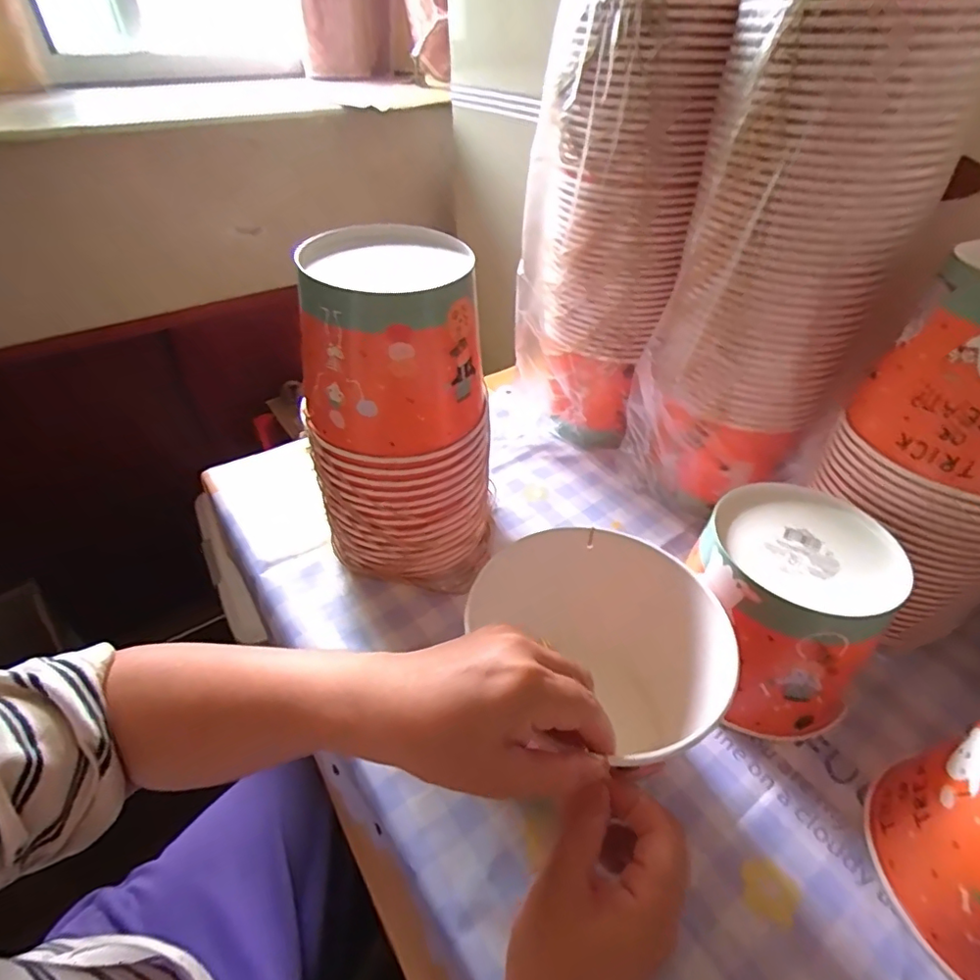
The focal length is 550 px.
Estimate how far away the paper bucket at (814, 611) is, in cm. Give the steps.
Opposite edges: (796, 485), (796, 740)
True size ≈ 19.8 cm
Size in the image = 740 − 485 = 255 px
Distance = focal length × true size ÷ size in the image = 550 × 19.8 ÷ 255 = 42.7 cm
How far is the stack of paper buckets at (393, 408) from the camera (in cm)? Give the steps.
Opposite edges: (383, 225), (407, 582)
True size ≈ 31.8 cm
Size in the image = √((407 − 383)² + (582 − 225)²) = 358 px
Distance = focal length × true size ÷ size in the image = 550 × 31.8 ÷ 358 = 48.9 cm
